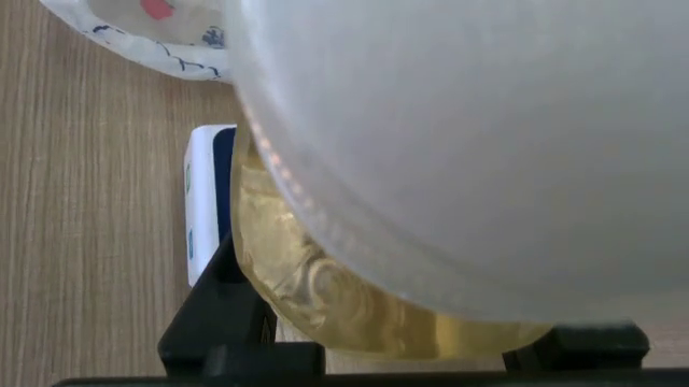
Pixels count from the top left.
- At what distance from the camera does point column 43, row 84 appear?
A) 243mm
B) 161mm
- A)
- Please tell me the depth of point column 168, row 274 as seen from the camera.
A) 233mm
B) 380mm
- A)
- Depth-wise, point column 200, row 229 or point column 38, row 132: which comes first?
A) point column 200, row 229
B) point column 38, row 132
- A)
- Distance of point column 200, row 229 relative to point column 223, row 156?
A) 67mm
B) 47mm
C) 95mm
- B)
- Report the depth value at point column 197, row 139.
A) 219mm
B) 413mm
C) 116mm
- A)
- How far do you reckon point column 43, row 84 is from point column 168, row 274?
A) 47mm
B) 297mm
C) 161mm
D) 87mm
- C)
